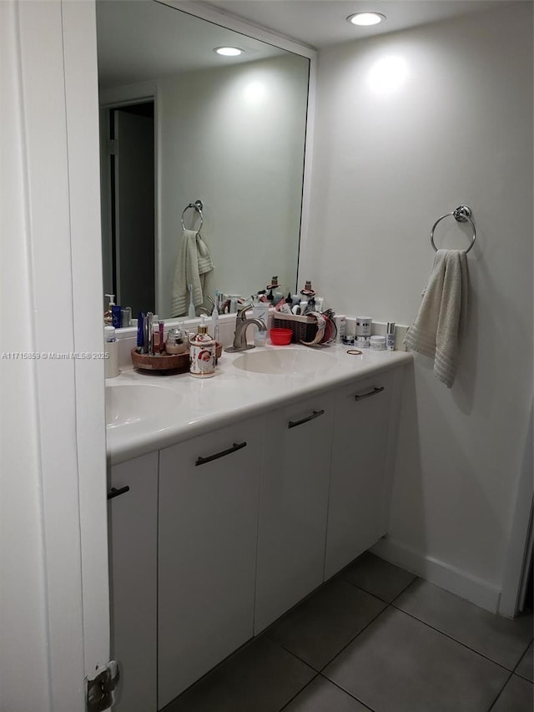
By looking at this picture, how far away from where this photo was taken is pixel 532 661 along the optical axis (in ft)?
6.12

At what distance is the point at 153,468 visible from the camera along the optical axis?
52.3 inches

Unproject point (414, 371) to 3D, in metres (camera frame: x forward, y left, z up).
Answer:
(2.22, -0.58, -0.06)

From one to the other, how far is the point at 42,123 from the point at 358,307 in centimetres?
191

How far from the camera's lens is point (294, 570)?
1879mm

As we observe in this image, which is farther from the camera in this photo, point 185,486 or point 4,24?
point 185,486

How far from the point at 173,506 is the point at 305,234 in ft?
4.75

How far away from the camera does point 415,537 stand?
2316 mm

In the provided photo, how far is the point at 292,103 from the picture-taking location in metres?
2.34

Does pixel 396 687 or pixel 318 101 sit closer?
pixel 396 687

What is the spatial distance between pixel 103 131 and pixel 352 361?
113cm

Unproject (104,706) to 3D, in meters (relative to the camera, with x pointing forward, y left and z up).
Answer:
(0.73, 0.21, -0.45)

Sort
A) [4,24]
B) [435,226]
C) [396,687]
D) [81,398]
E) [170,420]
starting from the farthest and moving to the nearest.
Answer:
[435,226] > [396,687] > [170,420] > [81,398] > [4,24]

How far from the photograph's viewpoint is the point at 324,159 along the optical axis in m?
2.36

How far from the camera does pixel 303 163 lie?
7.91 feet

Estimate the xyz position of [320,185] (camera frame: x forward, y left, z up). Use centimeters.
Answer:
(238, -23, 72)

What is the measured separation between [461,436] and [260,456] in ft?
2.97

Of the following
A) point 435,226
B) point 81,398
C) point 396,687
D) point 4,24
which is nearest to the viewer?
point 4,24

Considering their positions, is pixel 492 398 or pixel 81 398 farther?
pixel 492 398

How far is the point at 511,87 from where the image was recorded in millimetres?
1853

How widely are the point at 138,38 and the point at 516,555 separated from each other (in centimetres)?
220

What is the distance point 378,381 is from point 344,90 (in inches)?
45.9

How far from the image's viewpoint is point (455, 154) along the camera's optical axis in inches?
78.8
